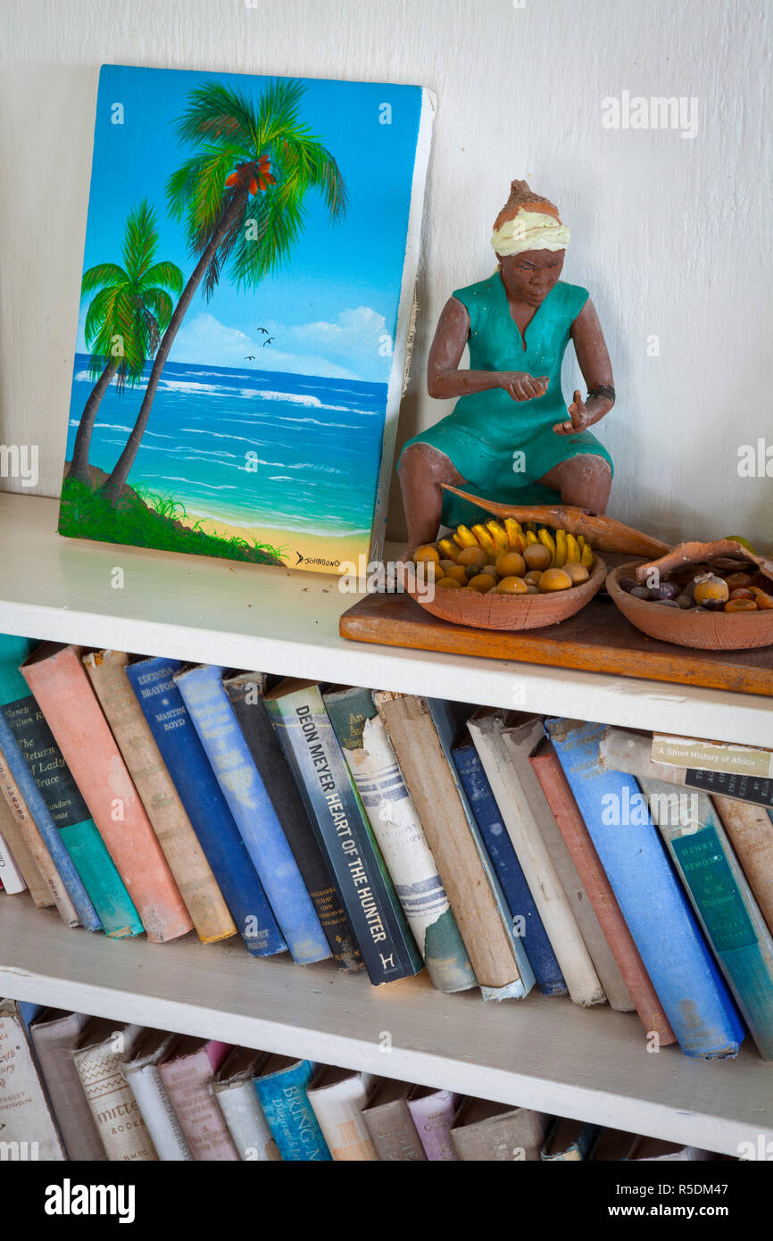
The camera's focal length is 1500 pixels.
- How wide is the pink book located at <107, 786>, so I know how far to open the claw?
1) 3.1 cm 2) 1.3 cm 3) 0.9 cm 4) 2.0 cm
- 1)
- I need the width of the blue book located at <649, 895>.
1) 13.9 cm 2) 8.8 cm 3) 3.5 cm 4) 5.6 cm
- 3)
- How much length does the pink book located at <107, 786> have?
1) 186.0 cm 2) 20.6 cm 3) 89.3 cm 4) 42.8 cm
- 2)
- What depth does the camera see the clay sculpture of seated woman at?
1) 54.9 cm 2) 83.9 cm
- 2)
